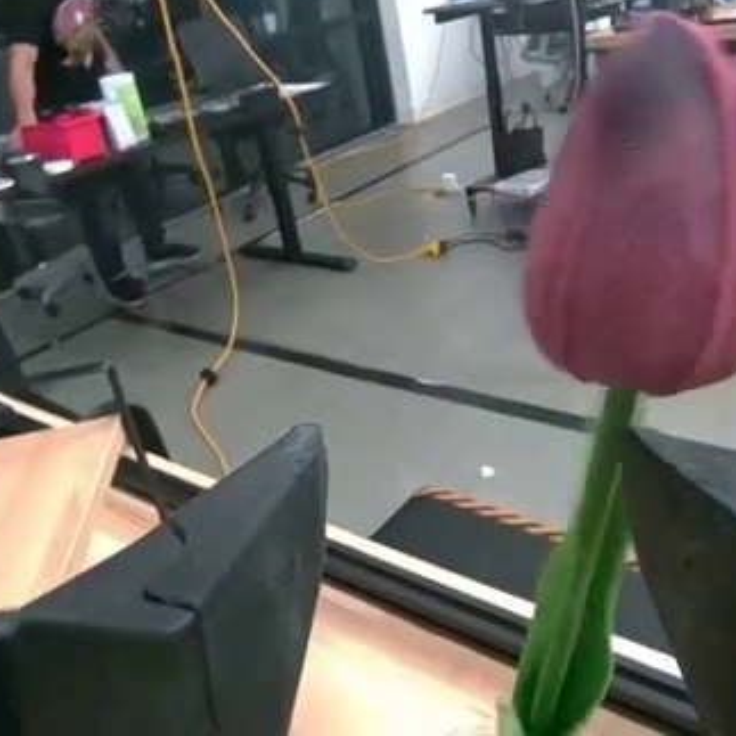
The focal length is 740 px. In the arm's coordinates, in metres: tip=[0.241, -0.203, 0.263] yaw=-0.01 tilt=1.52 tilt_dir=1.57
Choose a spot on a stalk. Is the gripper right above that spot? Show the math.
Stalk: at (575, 577)
Where the gripper would land: (523, 650)
Error right in the image ≈ 0.010 m
Error up in the image ≈ -0.003 m
Image right, in the arm's axes = (cos(yaw), sin(yaw)) = (cos(-0.01), sin(-0.01)) = (1.000, -0.010)
Image up, in the arm's axes = (-sin(yaw), cos(yaw)) = (0.010, 1.000)
Move = error right × image right + error up × image up = 0.010 × (1.000, -0.010) + (-0.003) × (0.010, 1.000) = (0.010, -0.003) m
Goal = tip + move = (0.241, -0.203) + (0.010, -0.003) = (0.251, -0.206) m
Length of the move = √(0.010² + (-0.003)²) = 0.010 m
Lined up (within 0.02 m)? 0.010 < 0.02, so yes
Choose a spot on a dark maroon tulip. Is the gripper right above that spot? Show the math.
Dark maroon tulip: at (666, 201)
Where the gripper would land: (523, 650)
Error right in the image ≈ 0.030 m
Error up in the image ≈ 0.006 m
Image right, in the arm's axes = (cos(yaw), sin(yaw)) = (cos(-0.01), sin(-0.01)) = (1.000, -0.010)
Image up, in the arm's axes = (-sin(yaw), cos(yaw)) = (0.010, 1.000)
Move = error right × image right + error up × image up = 0.030 × (1.000, -0.010) + 0.006 × (0.010, 1.000) = (0.030, 0.006) m
Goal = tip + move = (0.241, -0.203) + (0.030, 0.006) = (0.271, -0.197) m
Length of the move = √(0.030² + 0.006²) = 0.031 m
Lined up (within 0.02 m)? 0.031 ≥ 0.02, so no
